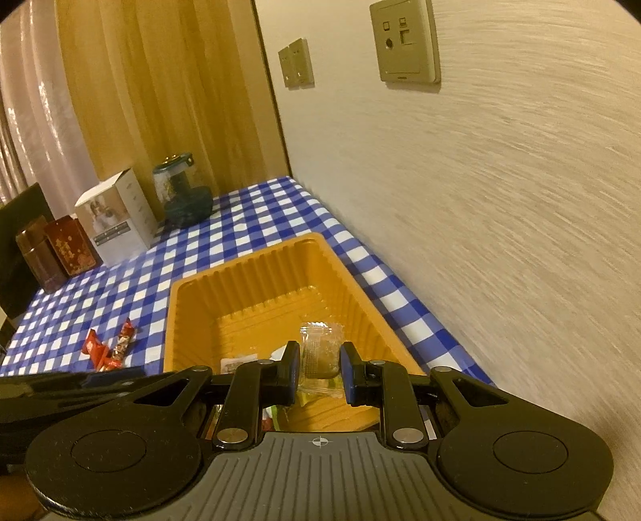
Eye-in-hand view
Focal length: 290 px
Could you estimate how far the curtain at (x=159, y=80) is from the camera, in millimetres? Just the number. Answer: 543
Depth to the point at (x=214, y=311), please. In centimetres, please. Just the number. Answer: 40.0
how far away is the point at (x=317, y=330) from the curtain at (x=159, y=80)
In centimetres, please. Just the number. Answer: 75.3
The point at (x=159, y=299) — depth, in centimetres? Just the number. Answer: 47.5
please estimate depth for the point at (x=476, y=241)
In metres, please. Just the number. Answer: 0.230
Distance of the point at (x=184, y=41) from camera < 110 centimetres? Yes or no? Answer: yes
